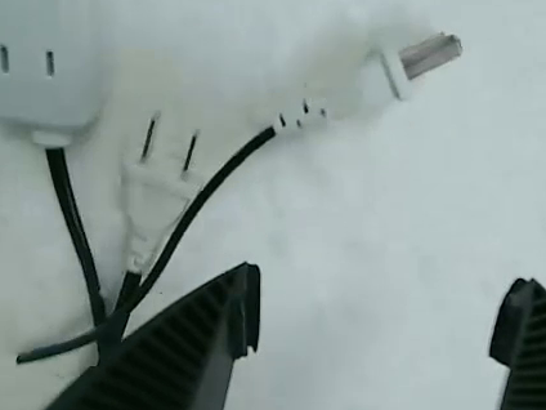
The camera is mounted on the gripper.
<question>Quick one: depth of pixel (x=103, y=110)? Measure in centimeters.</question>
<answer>18.6 centimeters</answer>
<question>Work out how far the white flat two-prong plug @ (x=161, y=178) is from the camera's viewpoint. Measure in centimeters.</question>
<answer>19.2 centimeters</answer>
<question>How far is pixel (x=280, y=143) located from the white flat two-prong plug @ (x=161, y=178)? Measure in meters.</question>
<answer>0.040 meters</answer>
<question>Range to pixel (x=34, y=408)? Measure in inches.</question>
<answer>9.3 inches</answer>
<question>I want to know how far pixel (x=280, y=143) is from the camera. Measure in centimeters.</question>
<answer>18.8 centimeters</answer>
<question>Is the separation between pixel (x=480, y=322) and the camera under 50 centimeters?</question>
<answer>yes</answer>
